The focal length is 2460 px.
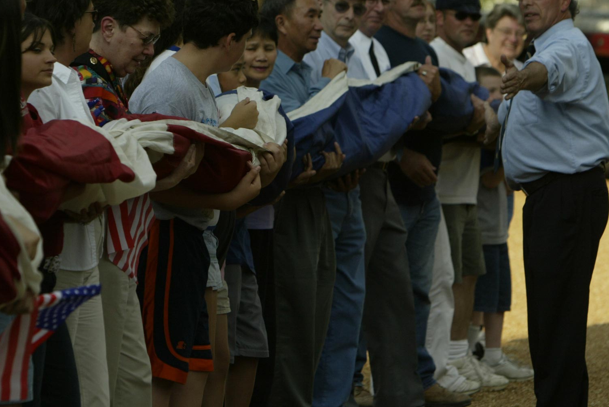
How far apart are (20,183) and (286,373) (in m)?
4.66

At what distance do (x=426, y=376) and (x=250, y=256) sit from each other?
10.5 feet

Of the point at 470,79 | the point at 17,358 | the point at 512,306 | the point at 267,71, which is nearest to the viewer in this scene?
the point at 17,358

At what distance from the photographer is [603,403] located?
13.5 m

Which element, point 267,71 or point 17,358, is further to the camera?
point 267,71

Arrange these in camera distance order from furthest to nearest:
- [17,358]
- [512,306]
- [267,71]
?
[512,306]
[267,71]
[17,358]

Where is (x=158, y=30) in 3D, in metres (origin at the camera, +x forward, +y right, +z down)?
(8.59, -0.51, -0.60)

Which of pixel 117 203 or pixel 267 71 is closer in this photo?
pixel 117 203

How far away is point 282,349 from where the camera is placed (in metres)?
11.2

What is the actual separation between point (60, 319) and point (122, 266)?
4.53ft

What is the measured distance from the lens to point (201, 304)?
8.86 meters

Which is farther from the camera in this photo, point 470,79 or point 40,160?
point 470,79

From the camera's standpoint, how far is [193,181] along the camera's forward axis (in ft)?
27.8

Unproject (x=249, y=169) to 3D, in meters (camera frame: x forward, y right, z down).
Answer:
(8.72, -0.19, -0.12)

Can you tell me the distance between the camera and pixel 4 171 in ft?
21.8

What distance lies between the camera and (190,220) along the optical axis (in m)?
8.77

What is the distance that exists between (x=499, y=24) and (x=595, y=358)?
2.25 metres

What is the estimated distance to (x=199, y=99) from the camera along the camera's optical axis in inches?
351

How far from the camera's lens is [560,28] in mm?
10837

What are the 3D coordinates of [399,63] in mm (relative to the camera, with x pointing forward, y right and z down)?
(13661, 525, -775)

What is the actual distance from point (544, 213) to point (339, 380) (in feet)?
6.09

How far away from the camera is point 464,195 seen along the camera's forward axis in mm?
14085

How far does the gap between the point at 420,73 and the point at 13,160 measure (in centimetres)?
575
